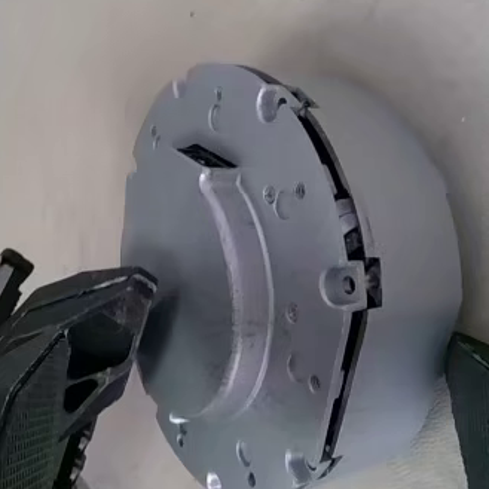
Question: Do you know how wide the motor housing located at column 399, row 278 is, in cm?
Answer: 6.1 cm

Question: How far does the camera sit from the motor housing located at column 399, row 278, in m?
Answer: 0.090 m

